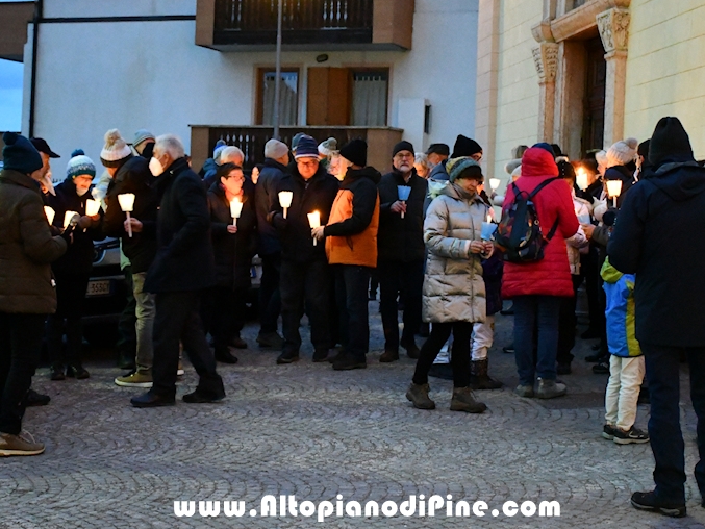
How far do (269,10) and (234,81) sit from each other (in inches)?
84.8

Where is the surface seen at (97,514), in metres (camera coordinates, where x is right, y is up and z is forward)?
(-1.24, -1.22, 5.54)

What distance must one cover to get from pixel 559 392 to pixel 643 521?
3.30m

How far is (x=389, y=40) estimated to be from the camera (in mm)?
28691

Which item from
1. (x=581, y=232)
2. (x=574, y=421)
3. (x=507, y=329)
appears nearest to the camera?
(x=574, y=421)

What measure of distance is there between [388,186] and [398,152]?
13.4 inches

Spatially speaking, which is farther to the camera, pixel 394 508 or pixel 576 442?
pixel 576 442

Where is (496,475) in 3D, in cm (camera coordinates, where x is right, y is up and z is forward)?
(82, -120, 643)

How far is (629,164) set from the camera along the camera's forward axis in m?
10.2

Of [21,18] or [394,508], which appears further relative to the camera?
[21,18]

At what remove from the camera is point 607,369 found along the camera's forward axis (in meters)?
10.1

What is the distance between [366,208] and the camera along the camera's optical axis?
33.2 ft

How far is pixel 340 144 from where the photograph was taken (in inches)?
1162

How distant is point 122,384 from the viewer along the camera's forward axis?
30.3 ft

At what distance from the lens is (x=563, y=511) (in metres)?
5.72

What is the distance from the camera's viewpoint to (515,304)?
8.88 metres

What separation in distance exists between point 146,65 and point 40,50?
134 inches

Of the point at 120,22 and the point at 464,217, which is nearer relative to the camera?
the point at 464,217

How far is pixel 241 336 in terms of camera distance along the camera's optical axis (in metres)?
12.5

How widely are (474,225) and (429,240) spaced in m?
0.36

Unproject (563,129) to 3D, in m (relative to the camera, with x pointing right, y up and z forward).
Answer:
(3.04, 1.94, 16.29)

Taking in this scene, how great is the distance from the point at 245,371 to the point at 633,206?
16.7 feet

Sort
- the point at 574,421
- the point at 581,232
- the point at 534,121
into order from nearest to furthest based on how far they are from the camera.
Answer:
the point at 574,421 → the point at 581,232 → the point at 534,121
